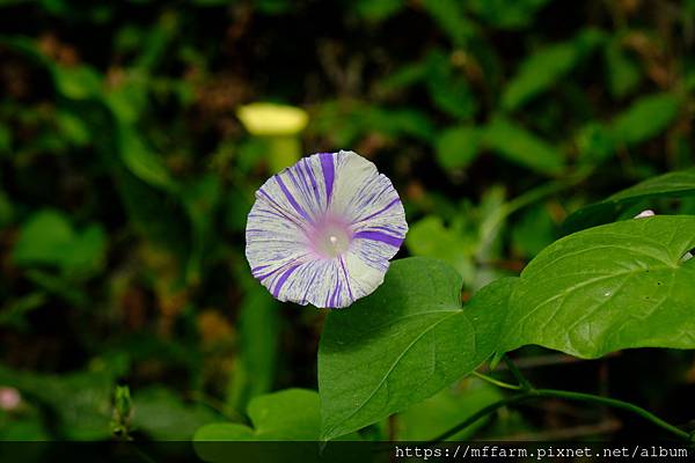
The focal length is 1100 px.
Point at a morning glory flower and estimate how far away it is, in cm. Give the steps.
Location: (324, 230)
Edges: (261, 283), (387, 178)
Apparent size = √((387 - 261)² + (283 - 178)²) = 164 px
Real size ≈ 5.3 cm
Distance = focal length · real size / apparent size = 1100 · 5.3 / 164 = 35.5 cm
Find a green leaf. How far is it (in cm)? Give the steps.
Location: (404, 343)
Edges: (321, 403), (513, 280)
Apparent size = √((513 - 321)² + (403 - 280)²) = 228 px
Real size ≈ 7.2 cm
Distance = focal length · real size / apparent size = 1100 · 7.2 / 228 = 34.7 cm
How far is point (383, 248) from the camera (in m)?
0.354
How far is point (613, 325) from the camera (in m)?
0.318
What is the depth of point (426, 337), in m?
0.349
